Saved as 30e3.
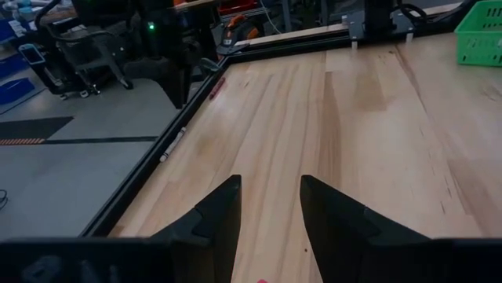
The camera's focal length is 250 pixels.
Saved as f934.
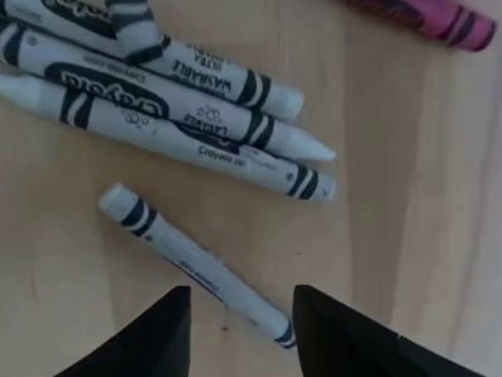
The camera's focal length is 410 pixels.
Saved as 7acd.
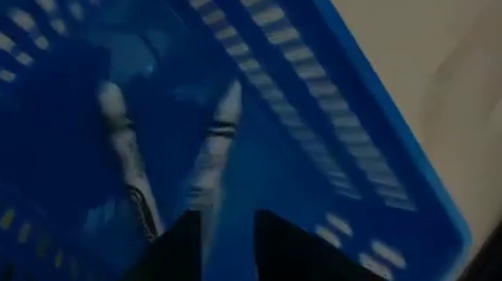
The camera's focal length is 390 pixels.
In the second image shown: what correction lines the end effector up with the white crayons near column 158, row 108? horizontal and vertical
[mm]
Left by 22 mm / up by 48 mm.
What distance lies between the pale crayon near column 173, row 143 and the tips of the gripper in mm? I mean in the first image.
About 353 mm.
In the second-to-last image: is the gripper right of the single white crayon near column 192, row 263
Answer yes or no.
Yes.
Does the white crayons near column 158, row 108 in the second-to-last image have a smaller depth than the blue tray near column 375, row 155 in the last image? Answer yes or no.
Yes.
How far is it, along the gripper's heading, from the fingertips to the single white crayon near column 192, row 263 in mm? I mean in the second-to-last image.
About 9 mm.
